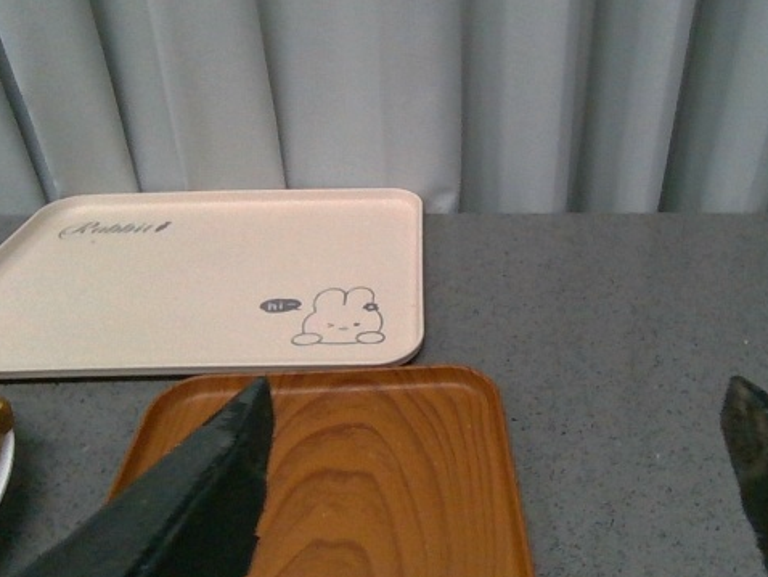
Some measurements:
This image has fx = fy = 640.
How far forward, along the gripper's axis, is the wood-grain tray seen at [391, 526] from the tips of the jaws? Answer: 5.7 in.
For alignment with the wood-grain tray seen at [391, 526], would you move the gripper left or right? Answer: Left.
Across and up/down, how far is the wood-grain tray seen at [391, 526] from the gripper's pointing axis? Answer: Left by 1.2 in / down by 9.0 in.
